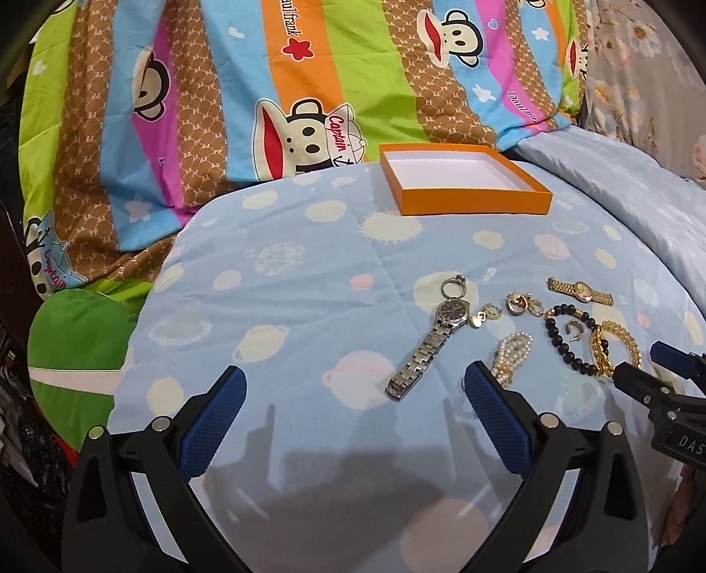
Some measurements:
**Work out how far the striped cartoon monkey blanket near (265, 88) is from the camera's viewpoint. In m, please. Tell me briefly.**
0.382m or so.

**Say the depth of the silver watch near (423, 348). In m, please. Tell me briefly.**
Roughly 0.167m from the viewpoint.

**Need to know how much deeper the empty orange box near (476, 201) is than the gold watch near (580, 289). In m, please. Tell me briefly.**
Something like 0.092m.

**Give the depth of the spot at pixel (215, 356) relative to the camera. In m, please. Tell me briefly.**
I'd say 0.180m.

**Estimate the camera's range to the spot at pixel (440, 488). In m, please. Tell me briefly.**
The camera is 0.108m from the spot at pixel (440, 488).

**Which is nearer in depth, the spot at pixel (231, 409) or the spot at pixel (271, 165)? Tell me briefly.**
The spot at pixel (231, 409), I think.

